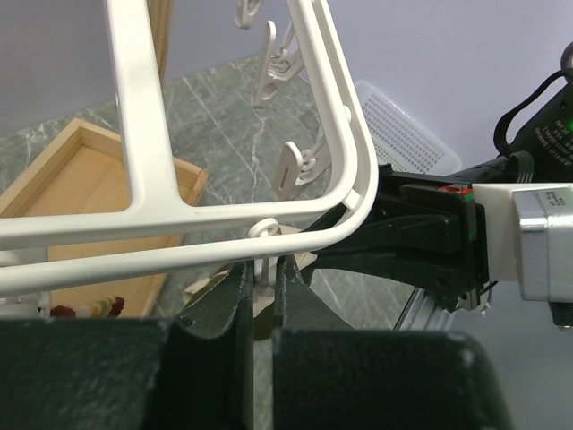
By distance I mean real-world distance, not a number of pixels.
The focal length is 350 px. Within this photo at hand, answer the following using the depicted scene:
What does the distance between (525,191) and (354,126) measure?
9.2 cm

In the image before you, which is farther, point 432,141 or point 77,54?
point 432,141

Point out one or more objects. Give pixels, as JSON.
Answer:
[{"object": "white plastic rectangular drying hanger", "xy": [134, 116]}, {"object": "small white plastic clip", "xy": [263, 269]}]

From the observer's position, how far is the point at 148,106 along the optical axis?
0.113 meters

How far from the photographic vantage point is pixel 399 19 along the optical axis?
0.849 metres

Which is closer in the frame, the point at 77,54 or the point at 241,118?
the point at 77,54

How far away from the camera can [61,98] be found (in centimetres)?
60.9

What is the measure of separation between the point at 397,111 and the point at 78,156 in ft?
2.468

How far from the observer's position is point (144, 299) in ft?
1.510

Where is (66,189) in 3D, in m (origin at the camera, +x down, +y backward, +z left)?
(-0.044, -0.552, 0.347)

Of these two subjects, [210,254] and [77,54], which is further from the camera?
[77,54]

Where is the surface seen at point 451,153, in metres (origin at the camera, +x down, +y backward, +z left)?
(-0.164, -0.896, -0.428)

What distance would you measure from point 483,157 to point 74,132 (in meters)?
0.915

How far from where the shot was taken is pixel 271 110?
87.5cm

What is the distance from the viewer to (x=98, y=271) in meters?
0.094

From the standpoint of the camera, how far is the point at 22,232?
8.5cm

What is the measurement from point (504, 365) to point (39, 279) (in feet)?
2.754

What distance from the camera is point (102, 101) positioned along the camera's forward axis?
2.243 feet
